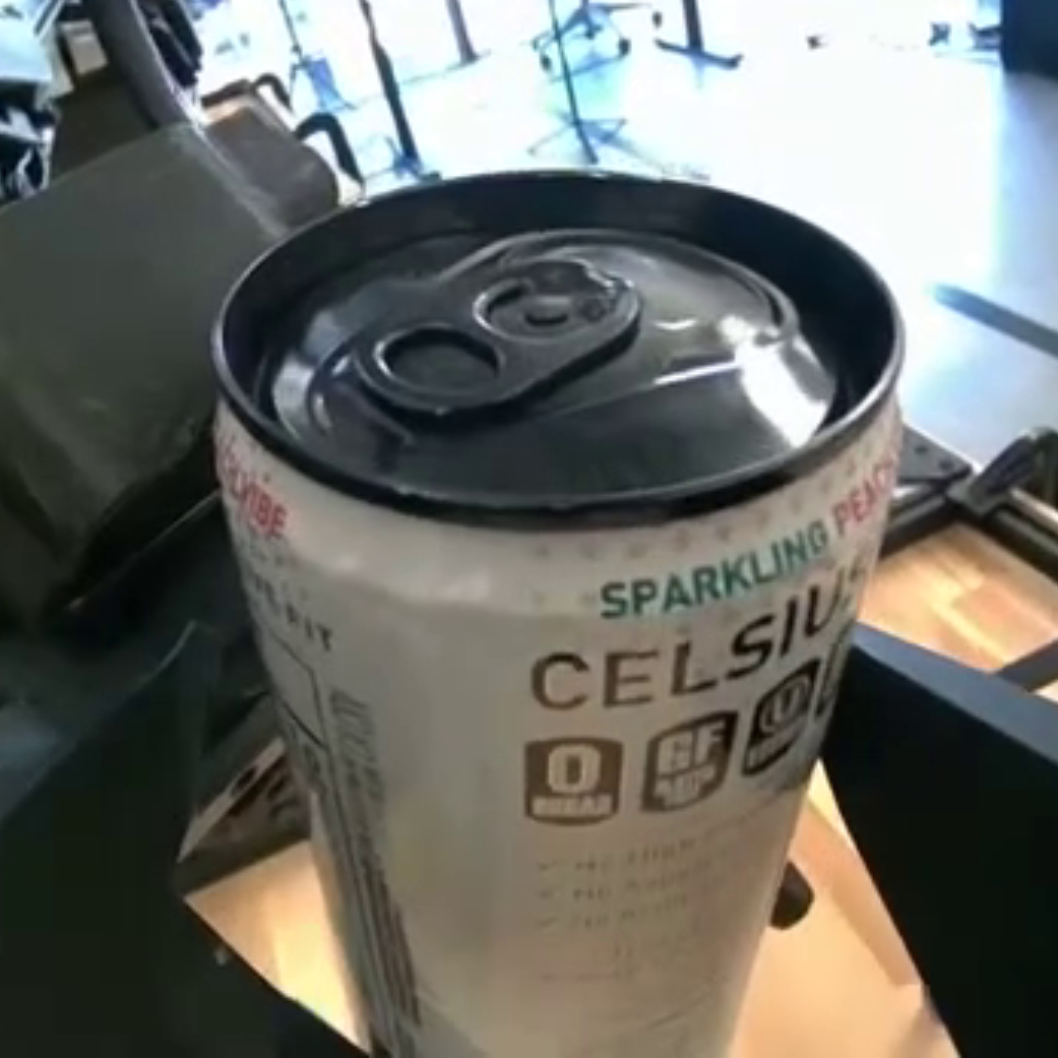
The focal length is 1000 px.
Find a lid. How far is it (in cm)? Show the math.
Position in the image: (580, 346)
Edges: (218, 347), (897, 347)
Span in the image = 897 - 218 = 679 px
True span ~ 5.4 cm
Distance = focal length * true span / span in the image = 1000 * 5.4 / 679 = 8.0 cm
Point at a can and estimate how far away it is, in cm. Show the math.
Position in the image: (559, 431)
Edges: (254, 614), (852, 614)
Span in the image = 852 - 254 = 598 px
True span ~ 4.8 cm
Distance = focal length * true span / span in the image = 1000 * 4.8 / 598 = 8.0 cm
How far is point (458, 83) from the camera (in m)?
4.516
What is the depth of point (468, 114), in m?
4.319
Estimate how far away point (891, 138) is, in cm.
316.3
